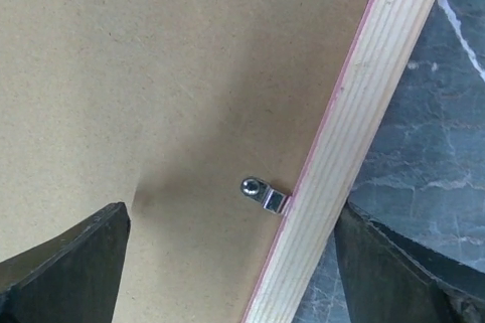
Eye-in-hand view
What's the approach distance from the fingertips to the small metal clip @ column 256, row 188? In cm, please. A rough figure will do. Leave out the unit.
1
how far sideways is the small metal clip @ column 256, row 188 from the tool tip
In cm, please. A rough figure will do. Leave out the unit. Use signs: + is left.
-1
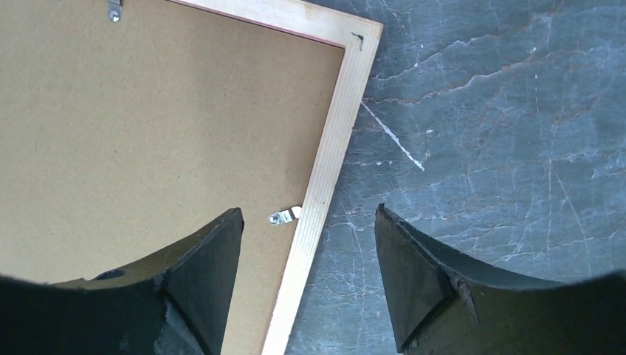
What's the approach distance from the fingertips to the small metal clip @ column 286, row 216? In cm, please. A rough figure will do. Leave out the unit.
3
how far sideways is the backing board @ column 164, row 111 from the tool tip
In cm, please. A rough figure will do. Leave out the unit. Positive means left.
9
